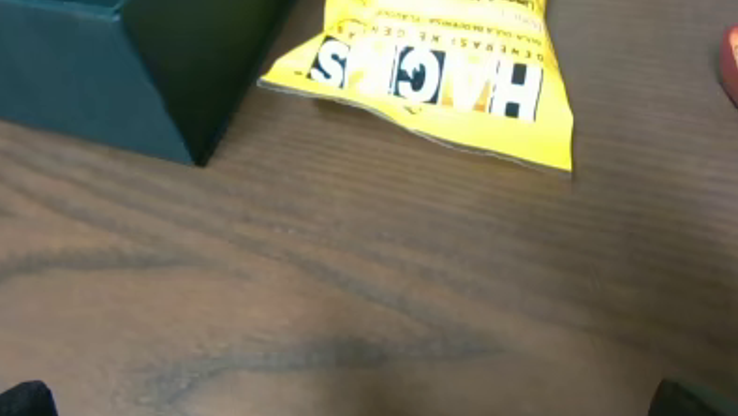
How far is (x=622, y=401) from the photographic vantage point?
0.184m

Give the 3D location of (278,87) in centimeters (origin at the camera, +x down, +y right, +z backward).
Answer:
(-4.8, -3.6, -23.8)

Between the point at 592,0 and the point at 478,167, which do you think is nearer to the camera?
the point at 478,167

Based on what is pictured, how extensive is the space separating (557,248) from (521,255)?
0.013 m

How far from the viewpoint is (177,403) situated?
191mm

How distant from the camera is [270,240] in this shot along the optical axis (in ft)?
0.721

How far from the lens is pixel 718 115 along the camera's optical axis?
23.6 cm

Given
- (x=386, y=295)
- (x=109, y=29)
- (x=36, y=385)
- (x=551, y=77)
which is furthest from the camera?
(x=551, y=77)

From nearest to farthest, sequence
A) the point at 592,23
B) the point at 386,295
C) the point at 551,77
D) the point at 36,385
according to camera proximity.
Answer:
the point at 36,385
the point at 386,295
the point at 551,77
the point at 592,23

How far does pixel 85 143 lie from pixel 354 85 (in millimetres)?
117

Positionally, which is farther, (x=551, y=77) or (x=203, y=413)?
(x=551, y=77)

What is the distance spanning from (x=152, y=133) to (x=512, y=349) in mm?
149

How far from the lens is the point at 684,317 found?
0.196m

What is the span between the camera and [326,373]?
19.3cm

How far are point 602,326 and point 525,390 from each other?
0.033 meters

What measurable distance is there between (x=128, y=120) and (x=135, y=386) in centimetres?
9.6

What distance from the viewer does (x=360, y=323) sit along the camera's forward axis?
0.201 m

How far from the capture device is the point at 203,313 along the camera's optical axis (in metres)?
0.207

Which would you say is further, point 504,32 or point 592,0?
point 592,0

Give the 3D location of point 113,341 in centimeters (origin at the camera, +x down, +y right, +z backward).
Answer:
(4.6, -8.7, -20.3)

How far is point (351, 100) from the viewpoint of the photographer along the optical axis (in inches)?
9.03

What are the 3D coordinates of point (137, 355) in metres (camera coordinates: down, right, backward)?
(0.049, -0.078, -0.200)

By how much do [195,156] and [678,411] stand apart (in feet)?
0.624
